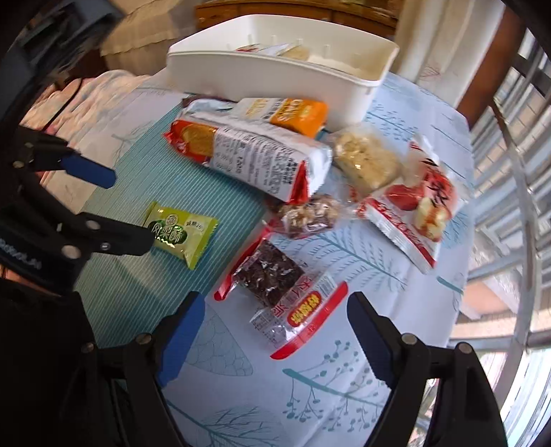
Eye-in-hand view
- If I'm looking through this camera, how far away is point [180, 386]? Answer in centimeters.
= 14
- If I'm looking through this camera, how far away is point [390, 357]? Answer in centimeters.
= 6
- If I'm looking through this camera, how far away is point [150, 148]? Answer in centimeters.
= 25
